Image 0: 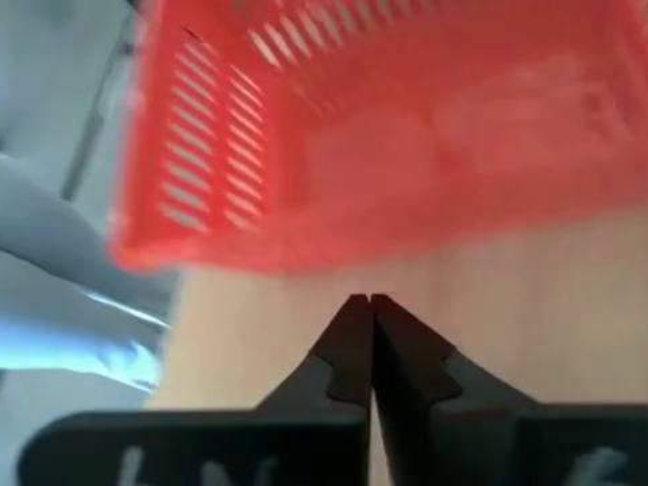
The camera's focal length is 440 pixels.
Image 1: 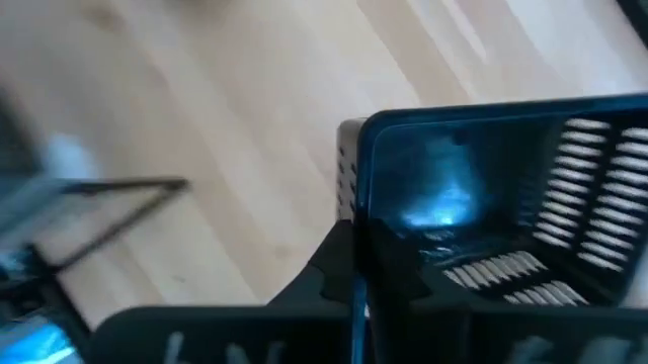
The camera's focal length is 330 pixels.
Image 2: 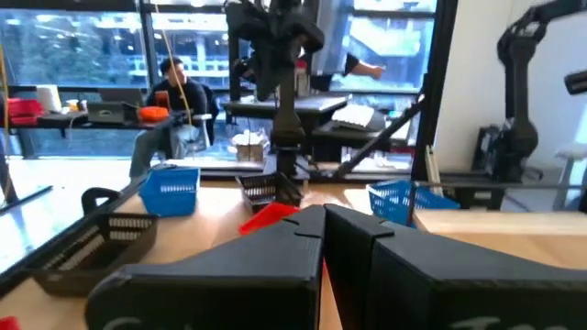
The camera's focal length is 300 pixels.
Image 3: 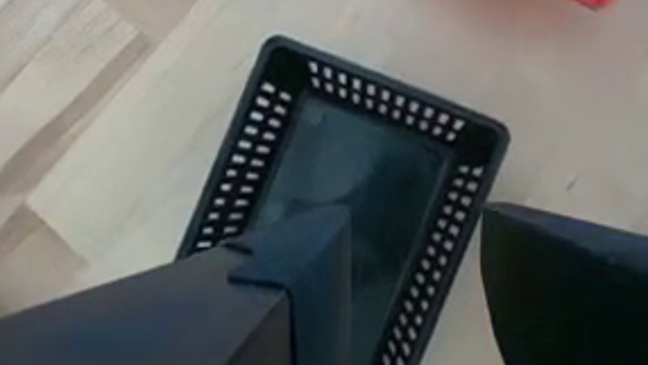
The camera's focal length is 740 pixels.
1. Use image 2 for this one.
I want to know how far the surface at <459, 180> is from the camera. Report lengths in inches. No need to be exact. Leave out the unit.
34
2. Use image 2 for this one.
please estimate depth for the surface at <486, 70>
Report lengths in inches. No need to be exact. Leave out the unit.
120
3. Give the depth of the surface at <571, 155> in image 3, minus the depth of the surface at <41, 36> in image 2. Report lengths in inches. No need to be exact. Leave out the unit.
-101
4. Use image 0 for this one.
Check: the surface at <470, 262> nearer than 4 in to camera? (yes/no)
no
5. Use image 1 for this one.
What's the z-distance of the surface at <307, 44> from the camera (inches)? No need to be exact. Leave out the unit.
14
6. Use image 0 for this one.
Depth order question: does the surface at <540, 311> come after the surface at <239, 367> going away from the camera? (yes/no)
no
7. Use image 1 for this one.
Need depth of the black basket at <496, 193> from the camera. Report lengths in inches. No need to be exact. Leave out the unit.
7
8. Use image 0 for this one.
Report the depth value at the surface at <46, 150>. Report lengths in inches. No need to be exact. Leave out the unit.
66
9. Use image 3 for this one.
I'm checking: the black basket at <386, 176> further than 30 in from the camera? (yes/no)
no
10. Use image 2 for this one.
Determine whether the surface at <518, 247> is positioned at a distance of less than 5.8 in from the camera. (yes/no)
no
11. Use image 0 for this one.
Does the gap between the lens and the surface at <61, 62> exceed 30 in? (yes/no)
yes
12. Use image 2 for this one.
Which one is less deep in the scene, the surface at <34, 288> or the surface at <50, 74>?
surface at <34, 288>
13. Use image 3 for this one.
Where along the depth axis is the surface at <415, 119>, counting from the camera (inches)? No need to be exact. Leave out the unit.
13
